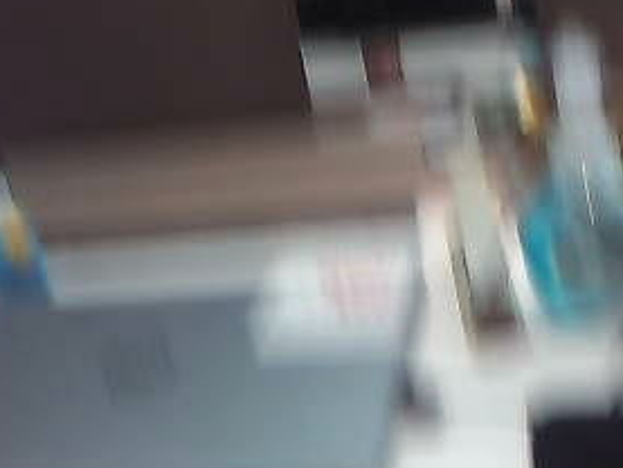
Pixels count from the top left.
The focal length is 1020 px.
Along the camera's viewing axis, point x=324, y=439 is 522 millimetres out.
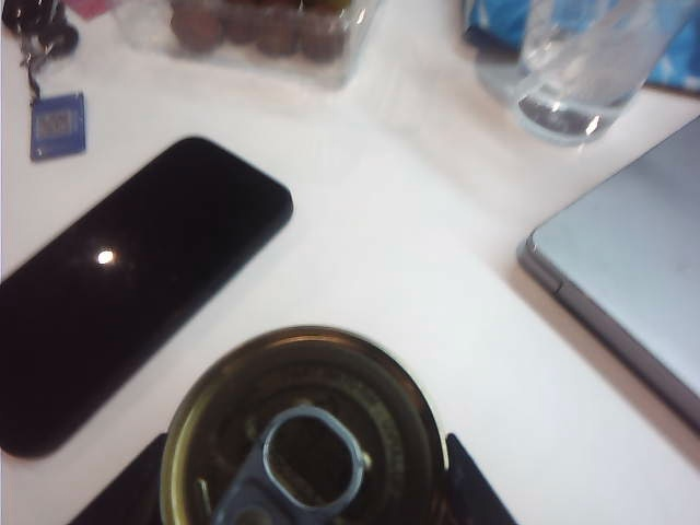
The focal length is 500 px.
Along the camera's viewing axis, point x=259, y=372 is 99 millimetres out.
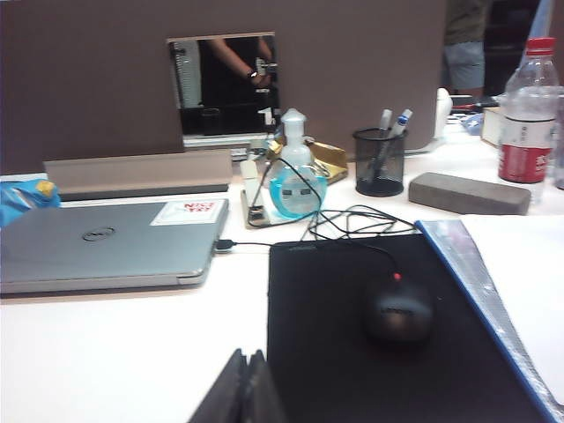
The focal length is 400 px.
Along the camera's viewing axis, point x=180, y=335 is 378 millimetres out.
